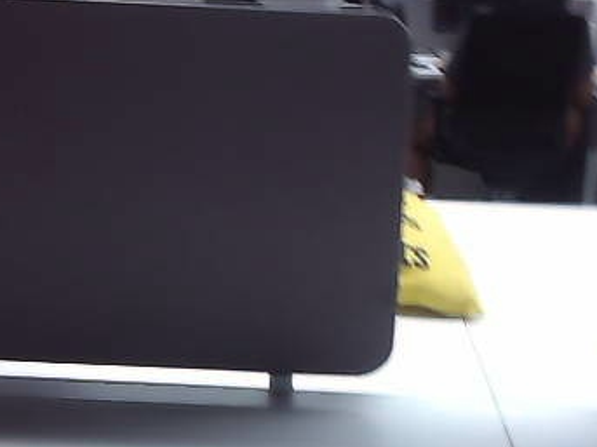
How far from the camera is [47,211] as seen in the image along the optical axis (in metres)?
0.68

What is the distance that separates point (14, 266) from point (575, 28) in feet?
9.05

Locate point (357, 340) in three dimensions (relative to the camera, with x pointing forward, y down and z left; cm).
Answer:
(70.2, 10.4, -5.3)

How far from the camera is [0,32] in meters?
0.64

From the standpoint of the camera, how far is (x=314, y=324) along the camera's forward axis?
2.296ft

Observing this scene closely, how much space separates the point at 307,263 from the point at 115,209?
0.557ft

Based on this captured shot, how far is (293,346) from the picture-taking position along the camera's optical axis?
70.7 centimetres

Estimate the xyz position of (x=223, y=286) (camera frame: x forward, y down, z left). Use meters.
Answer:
(0.694, 0.055, 0.066)

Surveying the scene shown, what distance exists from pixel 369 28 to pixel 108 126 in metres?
0.23

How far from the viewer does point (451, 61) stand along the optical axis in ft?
10.45

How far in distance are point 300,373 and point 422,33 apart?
10.811 feet

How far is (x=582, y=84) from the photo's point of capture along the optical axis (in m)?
3.13

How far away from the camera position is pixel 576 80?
3.10 m

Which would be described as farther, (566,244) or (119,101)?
(566,244)

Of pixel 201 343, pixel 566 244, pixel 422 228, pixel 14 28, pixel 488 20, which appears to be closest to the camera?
pixel 14 28

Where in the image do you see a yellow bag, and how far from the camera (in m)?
(432, 263), 0.924 m

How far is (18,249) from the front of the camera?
27.31 inches
